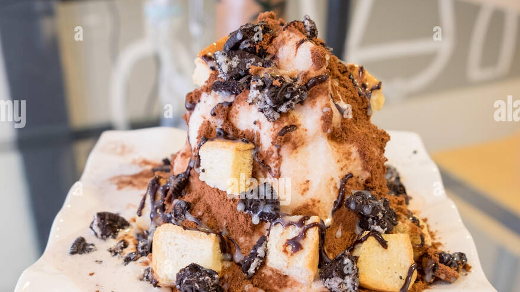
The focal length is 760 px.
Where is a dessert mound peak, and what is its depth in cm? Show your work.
Pixel: (286, 114)
Edge pixels: (201, 52), (385, 186)
Apparent span = sqrt((385 - 201)^2 + (186 - 52)^2) = 228 px
Physical span: about 10.3 cm
Depth = focal length * physical span / apparent span = 760 * 10.3 / 228 = 34.3 cm
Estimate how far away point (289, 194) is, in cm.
34.5
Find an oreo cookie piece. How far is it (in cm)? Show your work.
Pixel: (275, 94)
Edge pixels: (248, 94), (306, 94)
Apparent span = 306 - 248 = 58 px
Physical span: about 2.5 cm
Depth = focal length * physical span / apparent span = 760 * 2.5 / 58 = 32.8 cm
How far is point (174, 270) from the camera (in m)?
0.336
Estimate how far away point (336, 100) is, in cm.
34.2
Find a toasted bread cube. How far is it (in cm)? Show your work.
Pixel: (182, 252)
Edge pixels: (150, 257), (220, 246)
Apparent span = sqrt((220 - 150)^2 + (257 - 246)^2) = 71 px
Physical span: about 3.1 cm
Depth = focal length * physical span / apparent span = 760 * 3.1 / 71 = 33.2 cm
